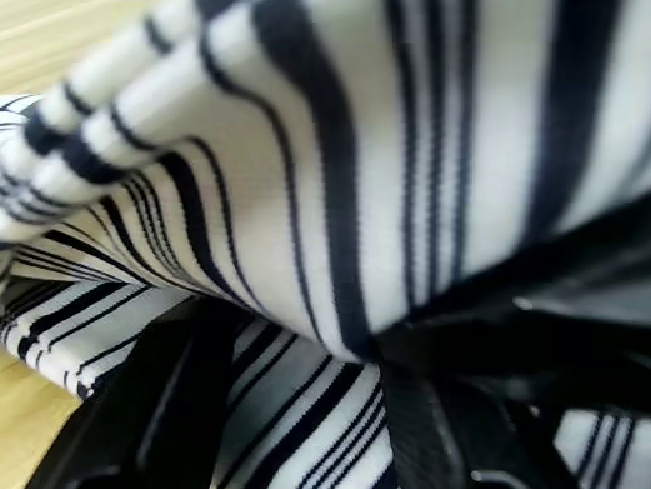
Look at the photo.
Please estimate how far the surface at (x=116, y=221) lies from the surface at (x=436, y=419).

About 62 mm, straight-line.

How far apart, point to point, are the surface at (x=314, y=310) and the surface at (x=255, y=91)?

~34 mm

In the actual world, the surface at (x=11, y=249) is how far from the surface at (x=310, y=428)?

About 67 mm apart.

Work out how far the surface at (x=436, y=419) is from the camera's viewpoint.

Looks like 56 mm.

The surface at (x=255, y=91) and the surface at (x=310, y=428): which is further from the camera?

Looks like the surface at (x=310, y=428).

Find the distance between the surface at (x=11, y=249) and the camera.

Maybe 64 mm.

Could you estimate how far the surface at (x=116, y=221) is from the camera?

65 mm, roughly.

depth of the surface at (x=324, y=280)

60 mm, roughly.

